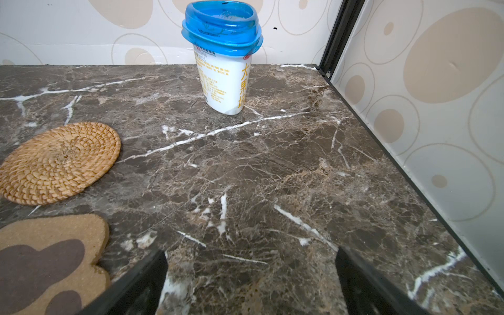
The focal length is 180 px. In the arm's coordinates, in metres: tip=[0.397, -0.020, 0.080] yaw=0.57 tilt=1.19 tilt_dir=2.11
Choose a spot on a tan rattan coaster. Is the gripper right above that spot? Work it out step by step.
Tan rattan coaster: at (63, 159)
Where the gripper would land: (245, 280)
Error right in the image ≈ -0.205 m
Error up in the image ≈ 0.099 m
Image right, in the arm's axes = (cos(yaw), sin(yaw)) = (cos(0.57), sin(0.57)) = (0.842, 0.540)
Image up, in the arm's axes = (-sin(yaw), cos(yaw)) = (-0.540, 0.842)
Move = error right × image right + error up × image up = -0.205 × (0.842, 0.540) + 0.099 × (-0.540, 0.842) = (-0.226, -0.027) m
Goal = tip + move = (0.397, -0.020) + (-0.226, -0.027) = (0.171, -0.047) m
Distance to move = √((-0.226)² + (-0.027)²) = 0.228 m
Lined up (within 0.02 m)? 0.228 ≥ 0.02, so no
